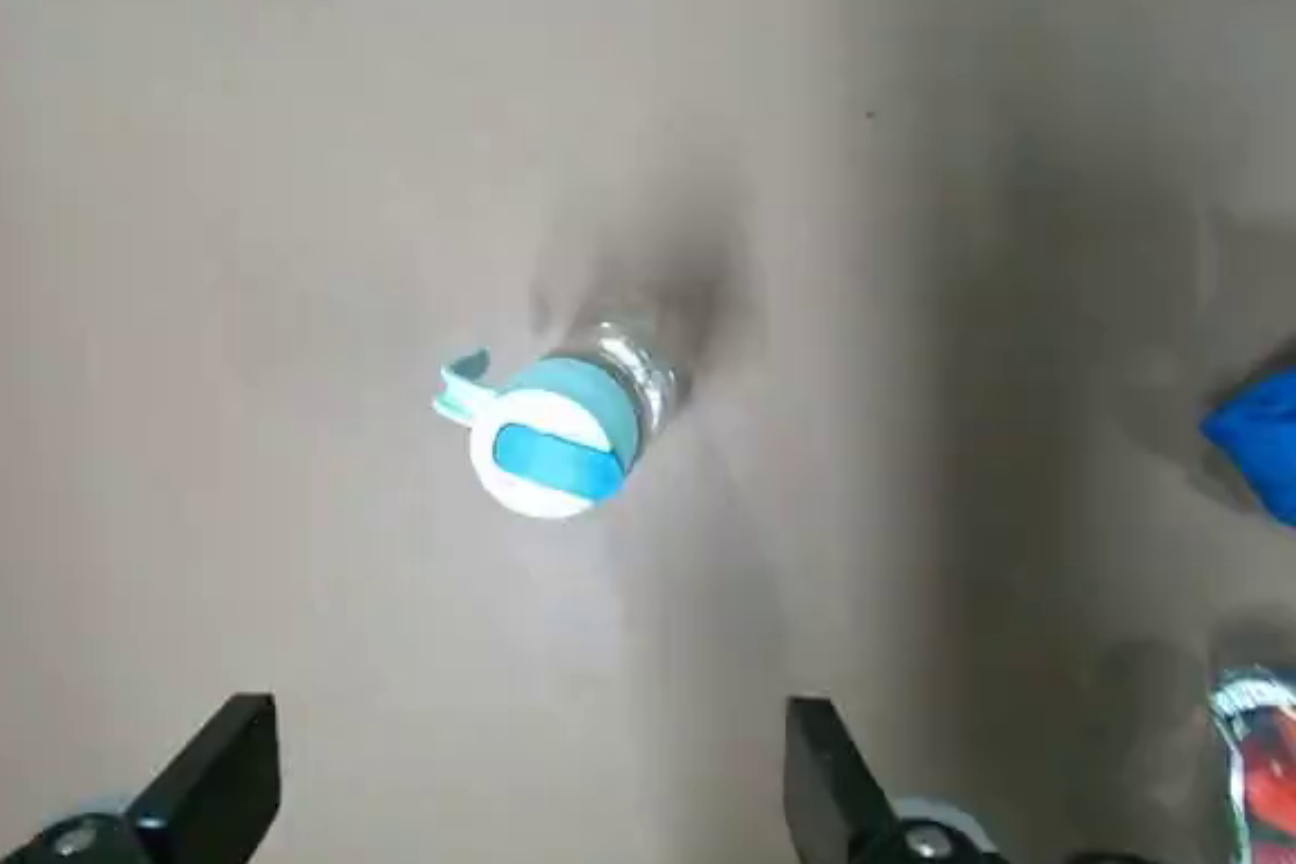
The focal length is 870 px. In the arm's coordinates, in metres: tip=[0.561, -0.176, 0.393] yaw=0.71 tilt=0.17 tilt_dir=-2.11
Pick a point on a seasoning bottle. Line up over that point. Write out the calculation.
Seasoning bottle: pixel (551, 424)
Spot straight below the gripper: (683, 400)
Offset right in the picture: about -0.040 m
Offset up in the picture: about 0.018 m (measured in the arm's xy plane; from this camera angle, the point appears below the landing spot)
Picture right, in the arm's axes = (cos(yaw), sin(yaw)) = (cos(0.71), sin(0.71)) = (0.758, 0.652)
Picture up, in the arm's axes = (-sin(yaw), cos(yaw)) = (-0.652, 0.758)
Move = offset right * picture right + offset up * picture up = -0.040 * (0.758, 0.652) + 0.018 * (-0.652, 0.758) = (-0.042, -0.012) m
Target = tip + move = (0.561, -0.176) + (-0.042, -0.012) = (0.519, -0.188) m
Length of the move = sqrt((-0.042)^2 + (-0.012)^2) = 0.044 m
Lined up already (within 0.02 m)? 0.044 >= 0.02, so no
